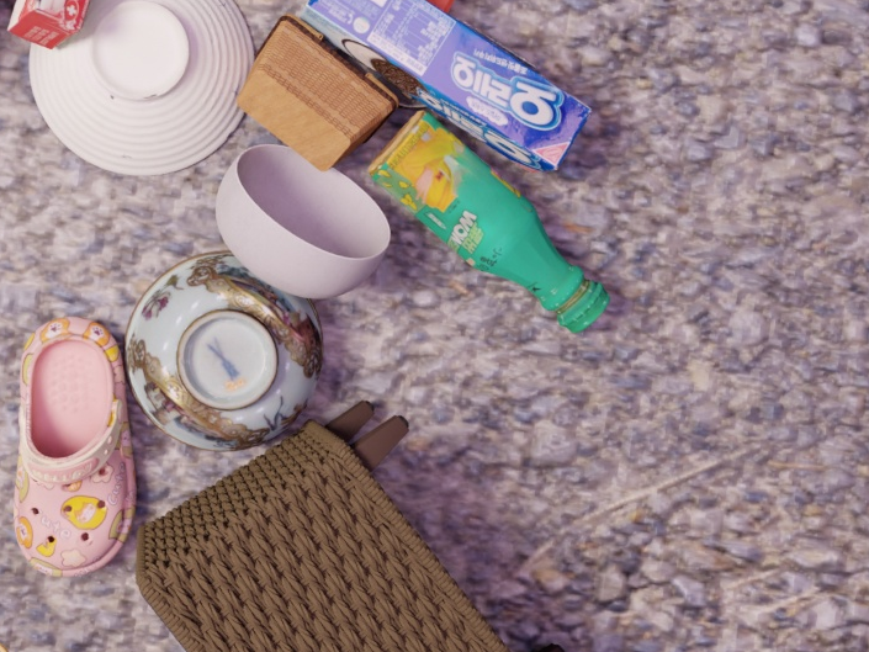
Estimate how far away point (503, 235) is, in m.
0.850
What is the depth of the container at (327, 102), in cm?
86.5
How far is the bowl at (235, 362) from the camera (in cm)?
85.1
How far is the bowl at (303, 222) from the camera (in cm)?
84.9
